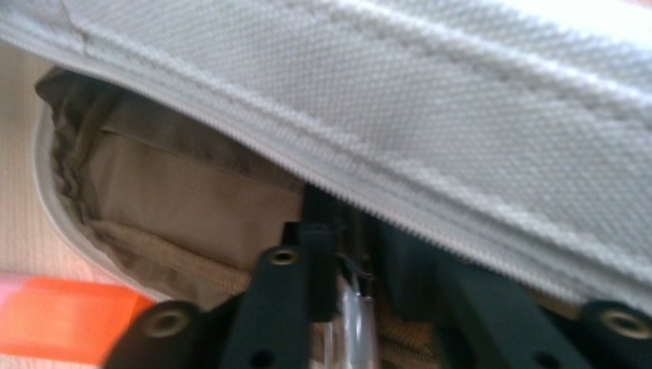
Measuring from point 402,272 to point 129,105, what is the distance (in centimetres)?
12.7

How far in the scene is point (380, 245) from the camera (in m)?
0.082

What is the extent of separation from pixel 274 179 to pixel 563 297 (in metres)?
0.095

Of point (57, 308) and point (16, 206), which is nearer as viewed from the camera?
point (57, 308)

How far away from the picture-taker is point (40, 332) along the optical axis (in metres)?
0.104

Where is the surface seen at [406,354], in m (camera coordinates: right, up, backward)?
(0.022, -0.046, -0.090)

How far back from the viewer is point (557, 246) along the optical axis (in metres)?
0.063

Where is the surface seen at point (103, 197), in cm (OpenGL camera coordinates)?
(-8.5, -0.5, -12.8)

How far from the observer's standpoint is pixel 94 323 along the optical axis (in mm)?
104

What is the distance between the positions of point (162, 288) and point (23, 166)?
9.0 centimetres

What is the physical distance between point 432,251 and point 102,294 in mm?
107

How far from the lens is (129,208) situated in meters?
0.127

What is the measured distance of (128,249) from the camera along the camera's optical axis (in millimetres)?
120

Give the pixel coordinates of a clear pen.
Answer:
[349,323]

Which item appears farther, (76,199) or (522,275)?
(76,199)

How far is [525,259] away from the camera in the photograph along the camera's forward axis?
0.217 ft

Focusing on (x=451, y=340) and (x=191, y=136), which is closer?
(x=451, y=340)

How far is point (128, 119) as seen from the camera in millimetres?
134
